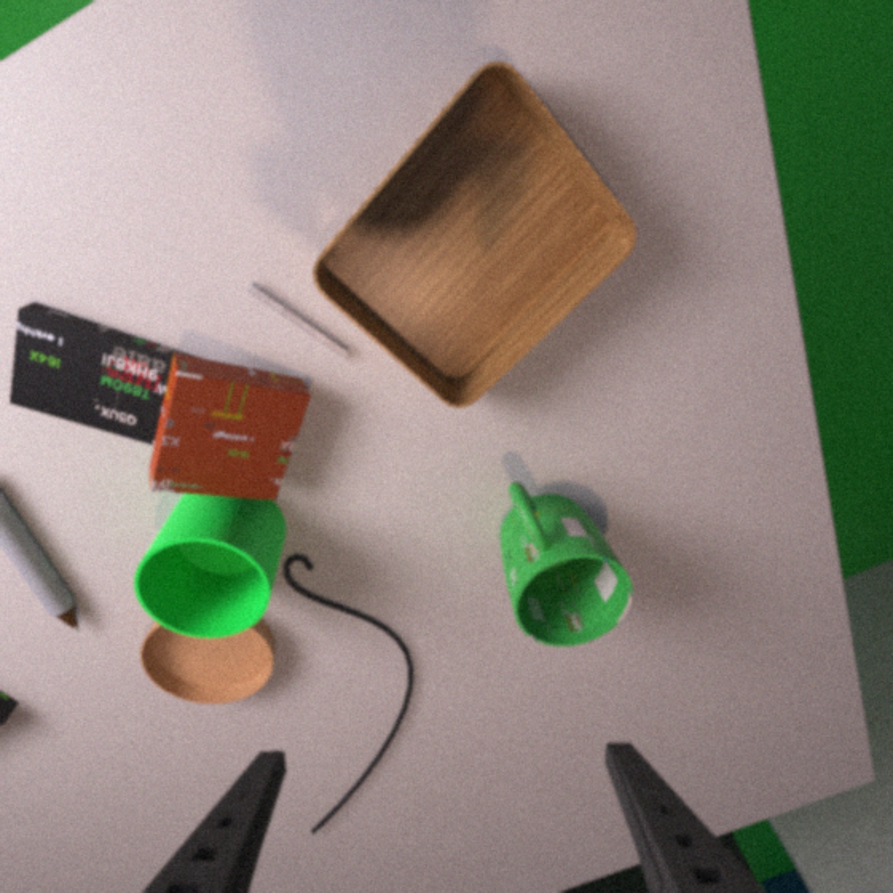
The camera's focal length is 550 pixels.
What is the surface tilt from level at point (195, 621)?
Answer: 90 degrees
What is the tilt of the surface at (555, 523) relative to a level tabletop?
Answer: 87 degrees
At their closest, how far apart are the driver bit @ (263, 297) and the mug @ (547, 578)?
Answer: 12.9 centimetres
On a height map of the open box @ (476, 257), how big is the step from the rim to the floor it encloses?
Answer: 3.4 centimetres
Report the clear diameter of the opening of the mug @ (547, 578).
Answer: 7.0 centimetres
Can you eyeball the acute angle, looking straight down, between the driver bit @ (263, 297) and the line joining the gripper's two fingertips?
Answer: 39 degrees
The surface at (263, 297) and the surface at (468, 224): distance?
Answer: 12.0 centimetres
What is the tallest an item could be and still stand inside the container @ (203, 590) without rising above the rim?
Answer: 5.6 centimetres
